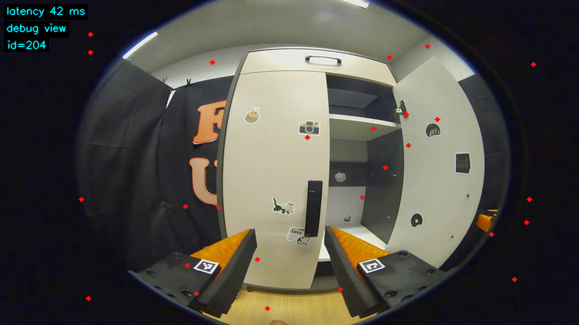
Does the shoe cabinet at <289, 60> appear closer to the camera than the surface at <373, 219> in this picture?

Yes

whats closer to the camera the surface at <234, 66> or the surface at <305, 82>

Between the surface at <305, 82> and the surface at <234, 66>, the nearer to the camera turns out to be the surface at <305, 82>.

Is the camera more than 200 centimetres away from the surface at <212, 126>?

No

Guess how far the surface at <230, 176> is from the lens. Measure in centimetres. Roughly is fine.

The surface at <230, 176> appears at a camera distance of 34 centimetres.

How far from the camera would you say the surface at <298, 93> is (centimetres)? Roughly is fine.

The camera is separated from the surface at <298, 93> by 34 centimetres.

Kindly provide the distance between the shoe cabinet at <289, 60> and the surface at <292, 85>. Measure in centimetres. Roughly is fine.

The direct distance between the shoe cabinet at <289, 60> and the surface at <292, 85> works out to 13 centimetres.

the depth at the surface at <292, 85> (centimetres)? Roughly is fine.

From where the picture was taken, the surface at <292, 85> is about 34 centimetres away.

